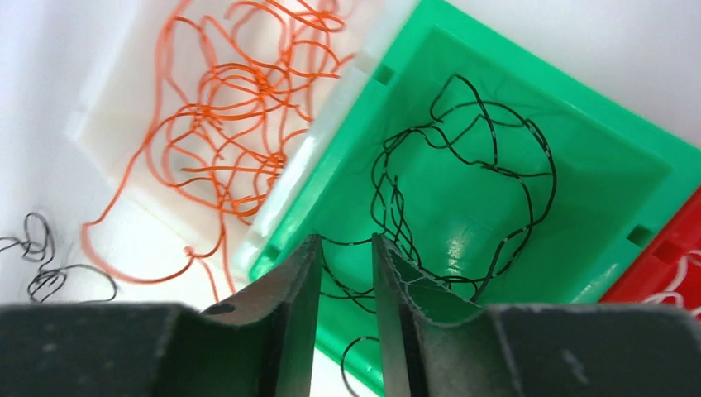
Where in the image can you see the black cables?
[393,194]

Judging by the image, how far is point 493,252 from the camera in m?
0.210

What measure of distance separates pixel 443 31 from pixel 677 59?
14.4 centimetres

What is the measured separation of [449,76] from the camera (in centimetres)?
19.2

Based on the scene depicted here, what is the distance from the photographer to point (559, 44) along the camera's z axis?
0.197 m

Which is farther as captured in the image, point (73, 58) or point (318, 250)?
point (73, 58)

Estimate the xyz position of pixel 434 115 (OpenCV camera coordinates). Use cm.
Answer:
(5.1, -5.0, 21.1)

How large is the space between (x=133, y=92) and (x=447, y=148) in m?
0.224

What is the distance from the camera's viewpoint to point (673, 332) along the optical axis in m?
0.032

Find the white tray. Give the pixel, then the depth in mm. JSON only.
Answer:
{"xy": [116, 91], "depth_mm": 260}

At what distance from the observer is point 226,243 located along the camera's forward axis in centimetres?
24.9

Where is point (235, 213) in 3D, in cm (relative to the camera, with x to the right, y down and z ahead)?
(-7.7, 0.9, 24.3)

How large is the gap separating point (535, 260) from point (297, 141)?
0.495 feet

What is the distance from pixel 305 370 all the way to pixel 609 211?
133 millimetres

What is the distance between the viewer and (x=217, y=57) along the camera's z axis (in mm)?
238

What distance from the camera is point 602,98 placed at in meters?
0.128

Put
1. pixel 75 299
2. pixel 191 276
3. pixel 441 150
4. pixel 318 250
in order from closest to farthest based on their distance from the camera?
pixel 318 250 → pixel 441 150 → pixel 191 276 → pixel 75 299

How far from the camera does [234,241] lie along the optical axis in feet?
0.809

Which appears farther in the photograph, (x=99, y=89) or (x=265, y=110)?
(x=99, y=89)
